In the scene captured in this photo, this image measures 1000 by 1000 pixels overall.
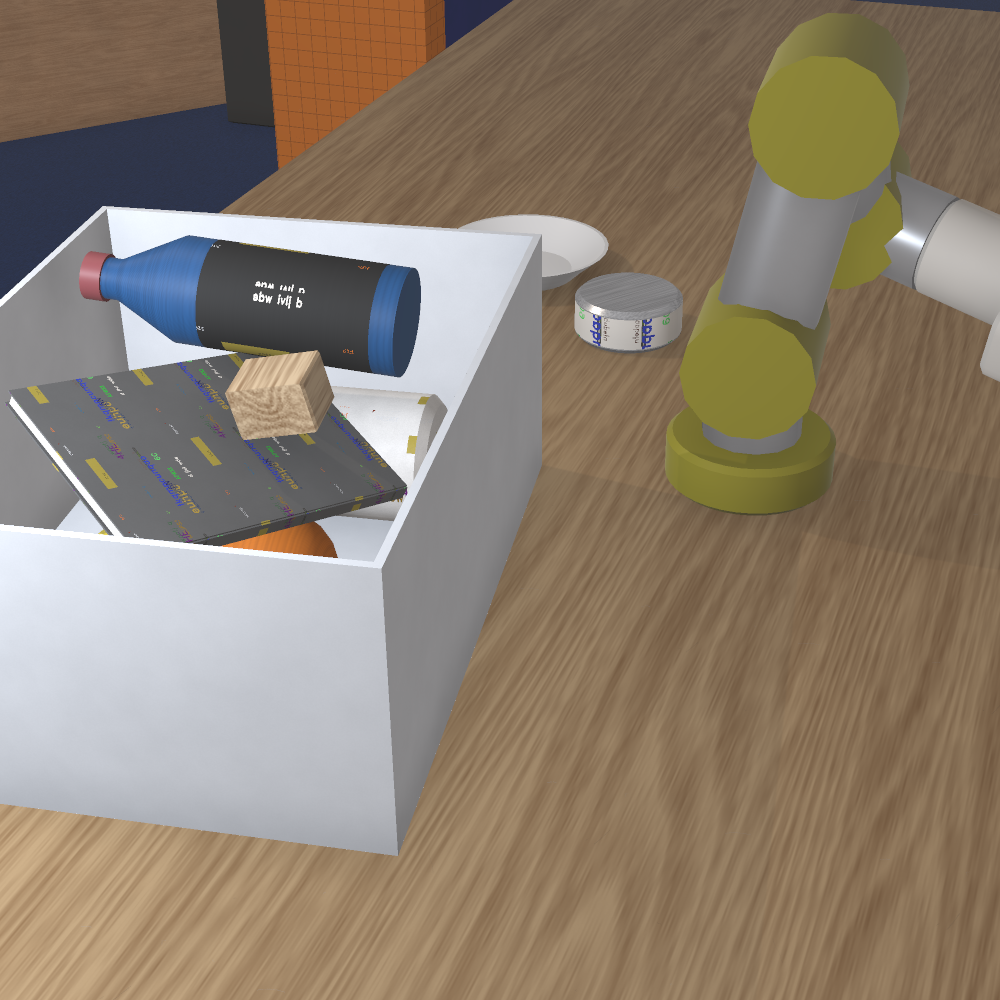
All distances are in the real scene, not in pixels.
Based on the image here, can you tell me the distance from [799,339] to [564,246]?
1.549 feet

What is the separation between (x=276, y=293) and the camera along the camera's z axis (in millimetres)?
1024

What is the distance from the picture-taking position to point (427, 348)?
3.793ft

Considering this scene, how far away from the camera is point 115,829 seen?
0.873m

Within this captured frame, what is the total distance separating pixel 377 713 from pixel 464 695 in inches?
6.32

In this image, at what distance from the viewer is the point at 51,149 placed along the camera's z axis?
358.4cm

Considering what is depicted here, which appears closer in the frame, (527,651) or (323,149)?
(527,651)

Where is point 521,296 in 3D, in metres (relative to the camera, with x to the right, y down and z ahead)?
(0.013, -0.124, 1.051)

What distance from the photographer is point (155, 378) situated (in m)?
1.004

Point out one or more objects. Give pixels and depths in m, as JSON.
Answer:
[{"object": "block", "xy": [280, 395], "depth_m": 0.972}, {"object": "can", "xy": [628, 312], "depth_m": 1.321}]

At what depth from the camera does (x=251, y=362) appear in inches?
39.47

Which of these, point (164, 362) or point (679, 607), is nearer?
point (679, 607)

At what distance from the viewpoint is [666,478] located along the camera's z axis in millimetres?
1171

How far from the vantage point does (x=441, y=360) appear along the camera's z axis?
1159 millimetres

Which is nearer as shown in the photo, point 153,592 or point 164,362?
point 153,592

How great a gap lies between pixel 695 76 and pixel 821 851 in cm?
128.3

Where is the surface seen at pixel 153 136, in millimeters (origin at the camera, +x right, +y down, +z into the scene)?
(-735, -771, 3647)

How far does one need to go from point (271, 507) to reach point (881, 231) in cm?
44.2
